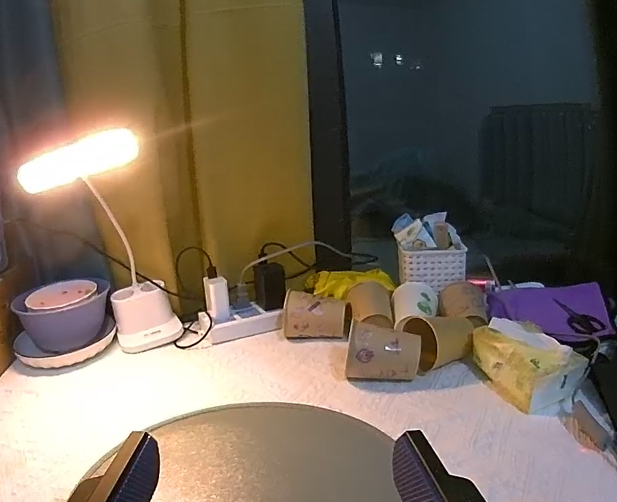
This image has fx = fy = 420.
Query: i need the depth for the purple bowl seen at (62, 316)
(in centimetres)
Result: Around 50.7 cm.
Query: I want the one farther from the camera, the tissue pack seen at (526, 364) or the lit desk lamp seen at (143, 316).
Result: The lit desk lamp lies farther out.
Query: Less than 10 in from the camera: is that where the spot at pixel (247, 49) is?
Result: no
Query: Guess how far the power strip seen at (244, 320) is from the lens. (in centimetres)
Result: Around 60.7 cm.
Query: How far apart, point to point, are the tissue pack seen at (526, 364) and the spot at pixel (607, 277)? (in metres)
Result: Approximately 0.819 m.
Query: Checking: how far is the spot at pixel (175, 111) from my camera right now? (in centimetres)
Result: Somewhere near 58.2 cm.
